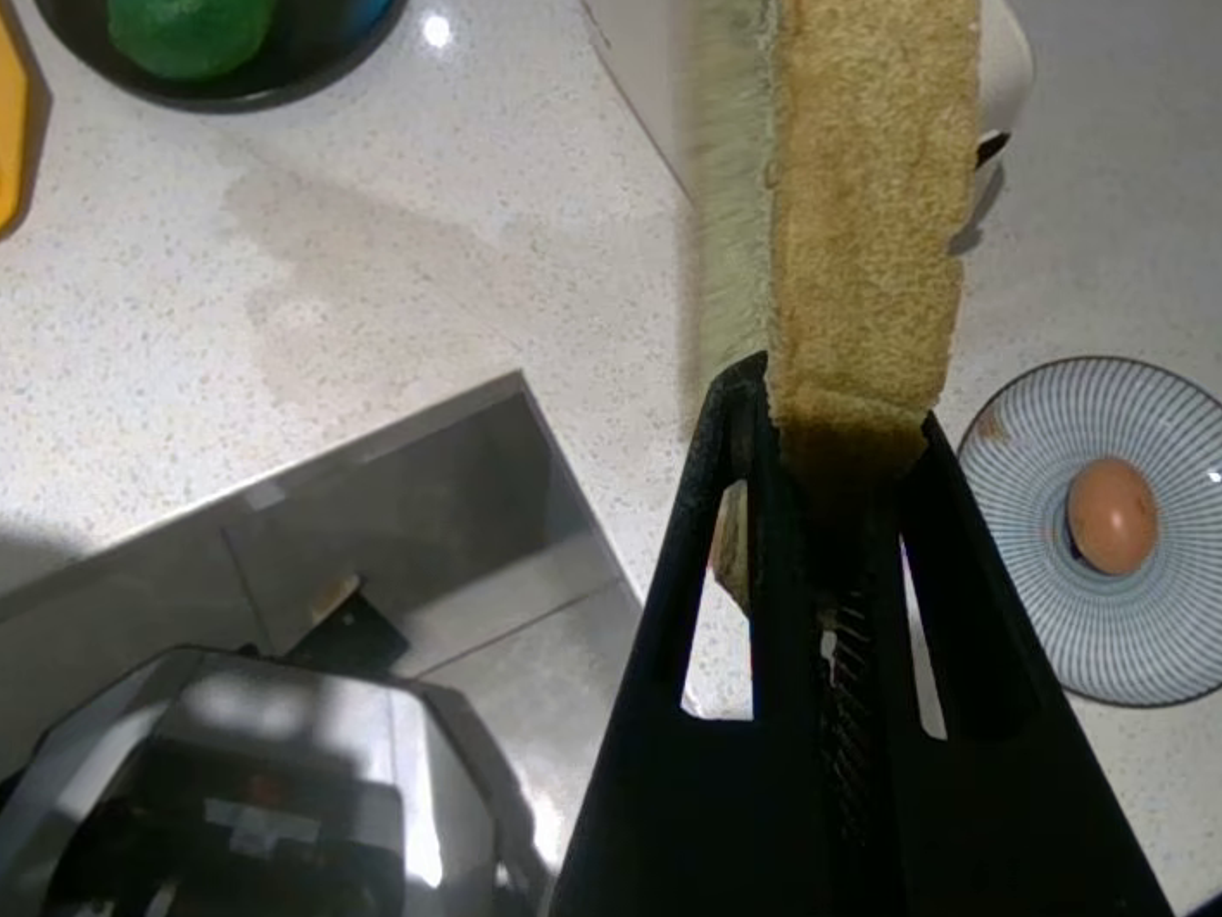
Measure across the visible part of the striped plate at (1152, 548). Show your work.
True size ≈ 18.2 cm
Opposite edges: (1064, 361), (1217, 686)
Size in the image = √((1217 - 1064)² + (686 - 361)²) = 359 px
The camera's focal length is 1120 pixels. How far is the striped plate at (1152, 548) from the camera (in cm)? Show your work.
Distance = focal length · true size / size in the image = 1120 · 18.2 / 359 = 56.8 cm
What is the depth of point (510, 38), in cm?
64.2
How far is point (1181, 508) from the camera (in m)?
0.590
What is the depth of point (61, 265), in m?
0.572
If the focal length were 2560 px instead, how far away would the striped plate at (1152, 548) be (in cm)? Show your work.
Distance = focal length · true size / size in the image = 2560 · 18.2 / 359 = 129.8 cm
